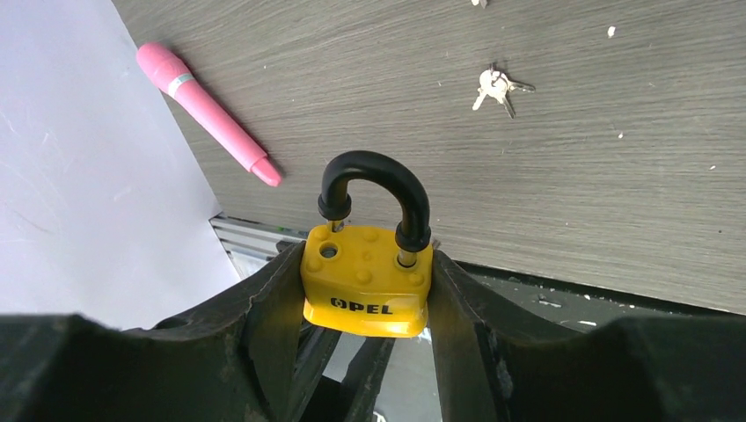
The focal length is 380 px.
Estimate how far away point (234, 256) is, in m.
0.741
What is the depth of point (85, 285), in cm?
58.0
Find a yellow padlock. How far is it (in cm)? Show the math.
Pixel: (366, 267)
Edges: (308, 238), (432, 249)
Apparent span = √((432 - 308)² + (249 - 238)²) = 124 px
Real span ≈ 4.3 cm
Distance = focal length · real span / apparent span = 380 · 4.3 / 124 = 13.2 cm
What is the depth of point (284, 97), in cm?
40.5
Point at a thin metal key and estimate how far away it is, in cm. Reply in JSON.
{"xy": [495, 85], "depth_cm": 26.2}
